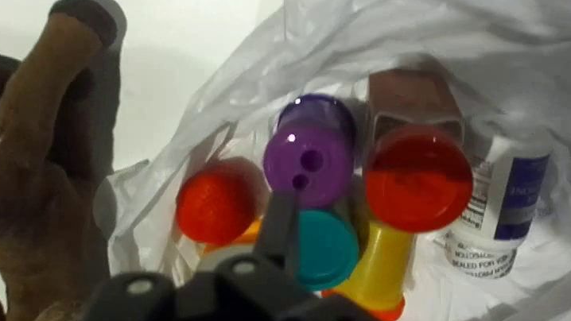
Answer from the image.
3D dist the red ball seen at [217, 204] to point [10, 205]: 9.8 cm
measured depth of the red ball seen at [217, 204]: 32.4 cm
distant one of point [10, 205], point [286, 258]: point [10, 205]
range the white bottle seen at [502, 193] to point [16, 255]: 25.4 cm
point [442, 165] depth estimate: 22.6 cm
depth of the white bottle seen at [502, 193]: 29.2 cm
